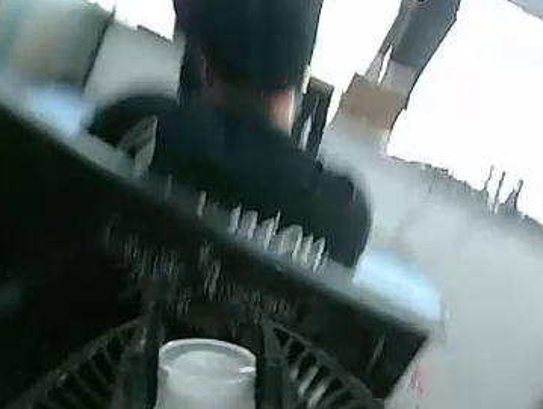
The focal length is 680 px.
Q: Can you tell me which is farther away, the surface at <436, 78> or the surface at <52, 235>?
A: surface at <436, 78>
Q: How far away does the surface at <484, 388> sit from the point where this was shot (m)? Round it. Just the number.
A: 2.3
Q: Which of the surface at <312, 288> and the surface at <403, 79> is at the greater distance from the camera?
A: surface at <403, 79>
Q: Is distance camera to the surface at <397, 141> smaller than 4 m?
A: Yes.
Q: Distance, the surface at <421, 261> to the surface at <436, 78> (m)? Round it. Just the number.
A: 0.6
